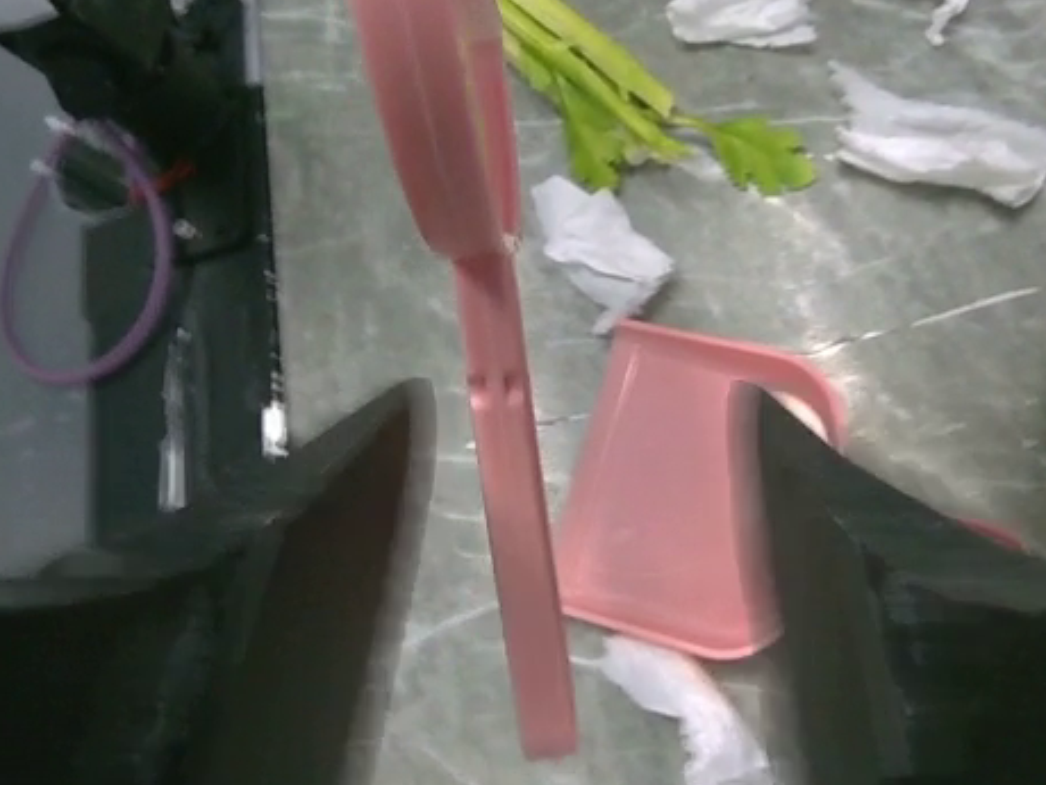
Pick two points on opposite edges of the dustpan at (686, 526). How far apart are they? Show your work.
Actual span ≈ 14.4 cm
Edge pixels: (653, 641), (740, 342)
Apparent span = √((740 - 653)² + (641 - 342)²) = 311 px
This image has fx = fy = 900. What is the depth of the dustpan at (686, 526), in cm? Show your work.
Distance = focal length · actual span / apparent span = 900 · 14.4 / 311 = 41.7 cm
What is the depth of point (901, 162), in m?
0.450
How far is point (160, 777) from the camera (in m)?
0.065
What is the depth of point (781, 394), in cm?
43.4
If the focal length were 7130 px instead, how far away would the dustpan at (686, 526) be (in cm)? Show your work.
Distance = focal length · actual span / apparent span = 7130 · 14.4 / 311 = 330.1 cm
